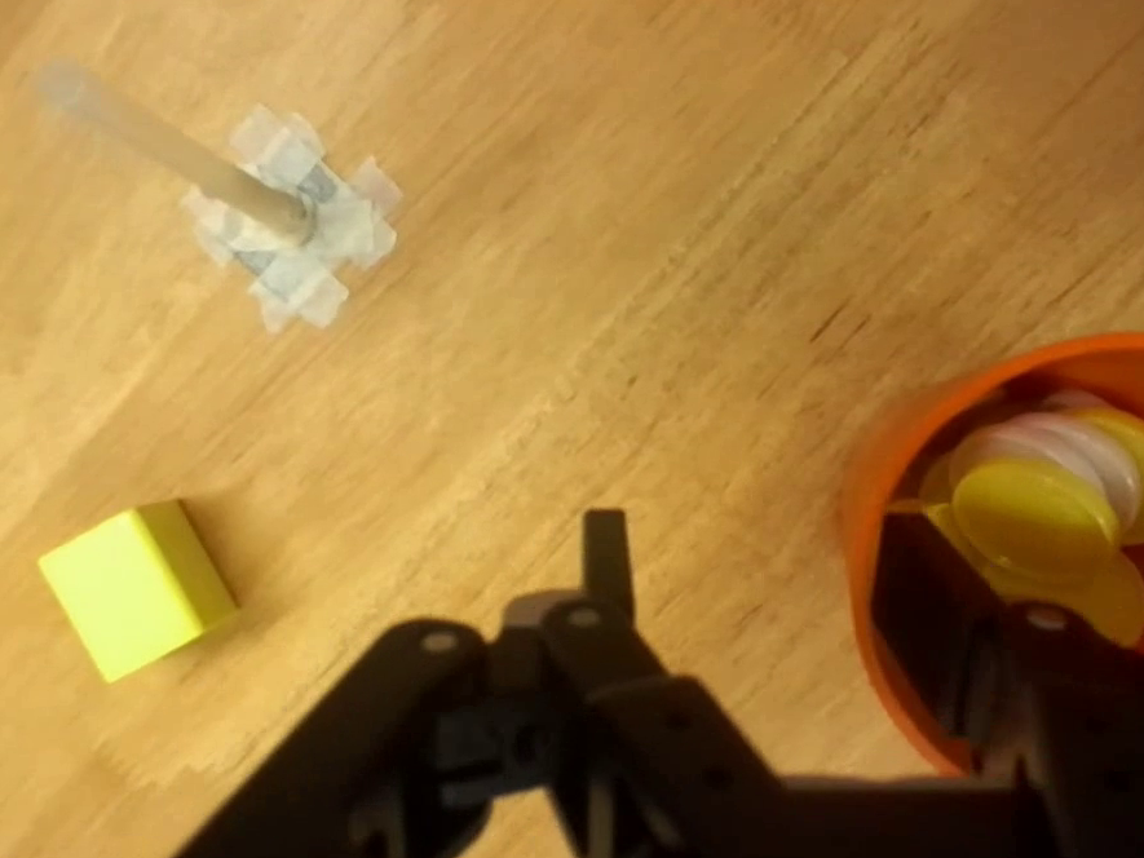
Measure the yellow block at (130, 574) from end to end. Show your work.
Physical size ≈ 3.5 cm
Edge pixels: (101, 522), (174, 651)
Apparent size = √((174 - 101)² + (651 - 522)²) = 148 px
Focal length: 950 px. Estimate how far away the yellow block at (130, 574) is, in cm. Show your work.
Depth = focal length · physical size / apparent size = 950 · 3.5 / 148 = 22.5 cm
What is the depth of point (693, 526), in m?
0.232
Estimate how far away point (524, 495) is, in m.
0.236
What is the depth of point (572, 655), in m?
0.117
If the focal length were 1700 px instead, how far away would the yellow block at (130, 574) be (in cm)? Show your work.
Depth = focal length · physical size / apparent size = 1700 · 3.5 / 148 = 40.2 cm
